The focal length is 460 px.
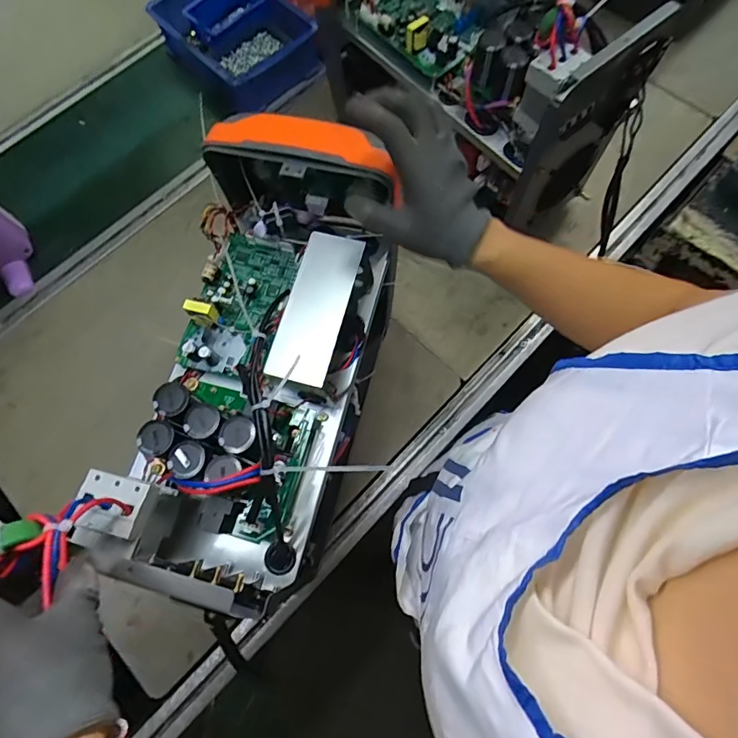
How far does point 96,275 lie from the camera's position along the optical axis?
0.794 metres

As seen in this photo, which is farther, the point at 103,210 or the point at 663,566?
the point at 103,210

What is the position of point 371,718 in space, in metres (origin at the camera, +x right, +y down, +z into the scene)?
(0.007, 0.983, 1.297)

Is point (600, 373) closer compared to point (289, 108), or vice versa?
point (600, 373)

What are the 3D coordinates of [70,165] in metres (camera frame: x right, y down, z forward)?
(-0.669, -0.457, 1.035)

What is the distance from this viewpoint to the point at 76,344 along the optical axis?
0.801 meters

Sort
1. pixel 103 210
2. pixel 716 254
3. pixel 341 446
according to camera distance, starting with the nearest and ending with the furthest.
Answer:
pixel 341 446 → pixel 716 254 → pixel 103 210

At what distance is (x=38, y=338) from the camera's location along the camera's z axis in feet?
2.537

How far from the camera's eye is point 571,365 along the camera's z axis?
27.4cm

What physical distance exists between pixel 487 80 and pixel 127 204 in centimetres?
67.4

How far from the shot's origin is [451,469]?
36.6 centimetres

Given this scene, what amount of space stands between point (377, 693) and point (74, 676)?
1.330 meters

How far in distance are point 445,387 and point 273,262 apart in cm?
33.3

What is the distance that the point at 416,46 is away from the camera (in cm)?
61.5

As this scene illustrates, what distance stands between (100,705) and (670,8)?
780 mm

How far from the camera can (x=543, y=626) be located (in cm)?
18.4

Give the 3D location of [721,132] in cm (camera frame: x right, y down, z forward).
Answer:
(67.8, -45.5, 89.0)

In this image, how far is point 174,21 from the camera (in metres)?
0.889

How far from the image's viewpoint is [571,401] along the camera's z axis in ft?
0.829

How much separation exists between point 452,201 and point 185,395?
0.295 m

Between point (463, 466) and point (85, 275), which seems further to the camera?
point (85, 275)

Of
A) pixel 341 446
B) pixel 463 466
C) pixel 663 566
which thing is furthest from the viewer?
pixel 341 446

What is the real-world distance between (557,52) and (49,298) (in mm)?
826
